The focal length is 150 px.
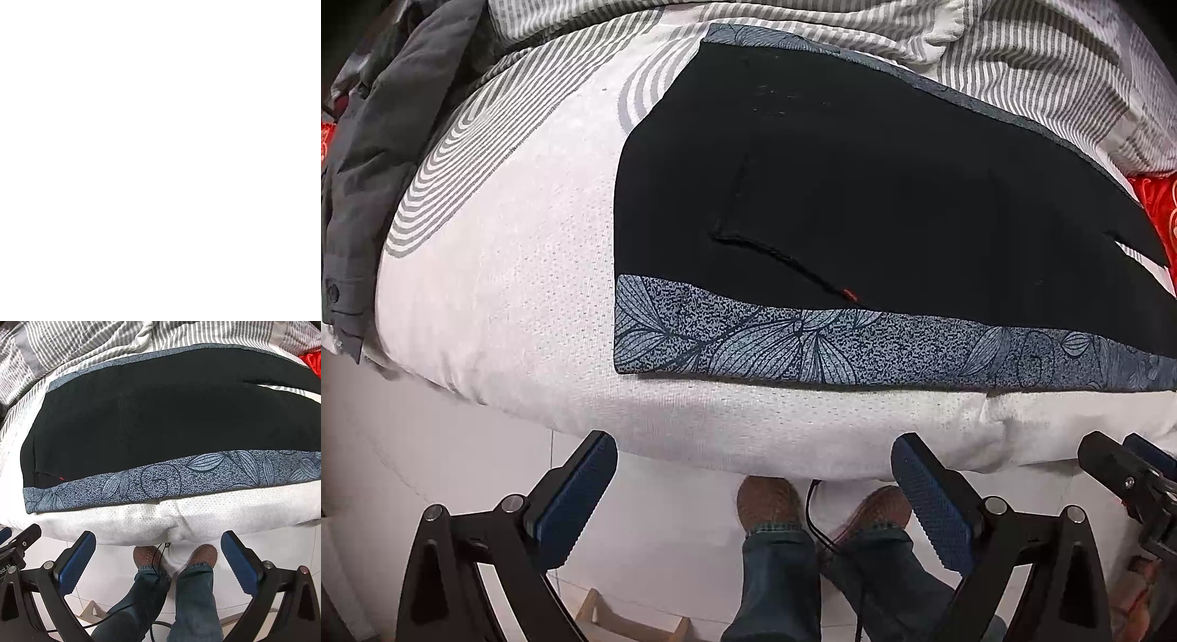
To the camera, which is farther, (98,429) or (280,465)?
(98,429)

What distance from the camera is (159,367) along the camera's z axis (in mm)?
232

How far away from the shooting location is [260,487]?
0.583 ft

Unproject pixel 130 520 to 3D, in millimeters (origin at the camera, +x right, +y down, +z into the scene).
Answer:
(-42, 54, 208)

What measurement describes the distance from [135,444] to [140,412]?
0.05m

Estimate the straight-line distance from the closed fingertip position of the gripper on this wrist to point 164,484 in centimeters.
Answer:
8.0

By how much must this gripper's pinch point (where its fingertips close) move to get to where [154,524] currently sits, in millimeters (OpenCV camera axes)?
(-8, 16, 78)

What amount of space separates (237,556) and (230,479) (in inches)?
4.84

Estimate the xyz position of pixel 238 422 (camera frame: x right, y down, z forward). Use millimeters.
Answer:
(116, -89, 195)

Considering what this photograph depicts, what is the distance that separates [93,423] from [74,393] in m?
0.10

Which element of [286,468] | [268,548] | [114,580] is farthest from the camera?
[114,580]

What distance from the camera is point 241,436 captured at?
0.634 ft

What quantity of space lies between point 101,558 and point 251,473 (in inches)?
28.44

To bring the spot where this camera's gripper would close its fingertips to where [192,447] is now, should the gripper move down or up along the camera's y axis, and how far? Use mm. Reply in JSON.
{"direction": "up", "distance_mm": 91}

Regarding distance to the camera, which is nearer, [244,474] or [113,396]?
[244,474]

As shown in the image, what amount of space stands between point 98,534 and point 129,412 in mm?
202

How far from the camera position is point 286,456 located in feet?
0.55

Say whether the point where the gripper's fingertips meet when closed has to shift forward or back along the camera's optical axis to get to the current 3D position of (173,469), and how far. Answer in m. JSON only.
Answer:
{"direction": "forward", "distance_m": 0.073}

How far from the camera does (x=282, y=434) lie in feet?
0.58

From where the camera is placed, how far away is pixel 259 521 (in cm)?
18.9

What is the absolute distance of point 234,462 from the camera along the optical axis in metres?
0.18

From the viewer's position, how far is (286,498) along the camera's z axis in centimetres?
16.9

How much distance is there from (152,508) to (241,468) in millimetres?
133

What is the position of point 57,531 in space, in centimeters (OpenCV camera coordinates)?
(-19.5, 9.2, 22.9)

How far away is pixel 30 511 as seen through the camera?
231 millimetres

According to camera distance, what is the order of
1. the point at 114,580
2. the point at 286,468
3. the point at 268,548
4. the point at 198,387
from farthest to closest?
1. the point at 114,580
2. the point at 268,548
3. the point at 198,387
4. the point at 286,468

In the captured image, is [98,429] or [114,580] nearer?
[98,429]
